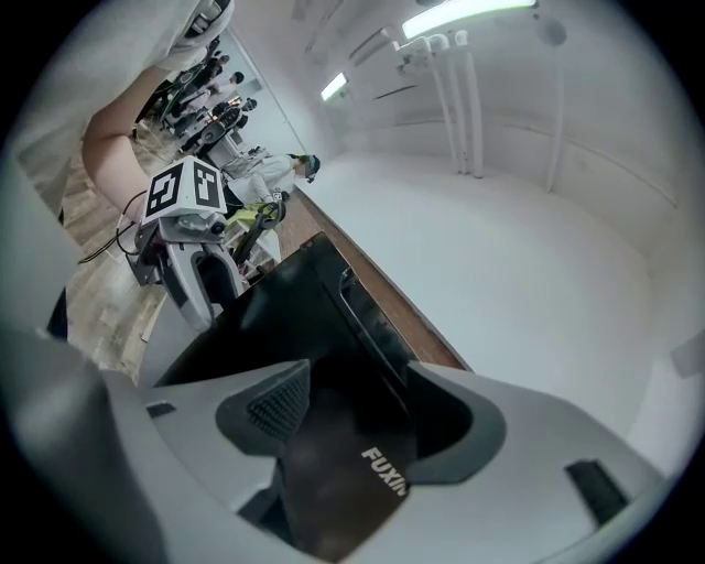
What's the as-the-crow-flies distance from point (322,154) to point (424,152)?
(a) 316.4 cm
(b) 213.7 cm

a

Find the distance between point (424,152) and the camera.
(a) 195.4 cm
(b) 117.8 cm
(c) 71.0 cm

a

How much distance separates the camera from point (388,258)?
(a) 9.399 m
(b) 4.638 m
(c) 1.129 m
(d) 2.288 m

c

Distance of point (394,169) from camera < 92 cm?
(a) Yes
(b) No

b

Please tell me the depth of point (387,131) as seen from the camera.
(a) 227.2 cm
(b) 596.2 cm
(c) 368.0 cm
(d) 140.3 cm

a

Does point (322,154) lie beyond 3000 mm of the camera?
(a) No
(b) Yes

b

